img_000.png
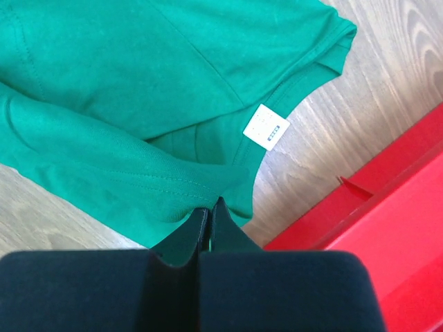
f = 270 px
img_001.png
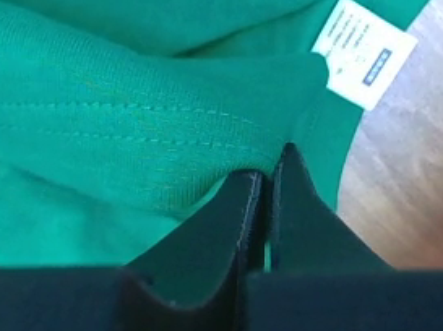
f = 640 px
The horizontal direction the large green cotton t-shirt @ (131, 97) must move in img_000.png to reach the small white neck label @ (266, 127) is right.
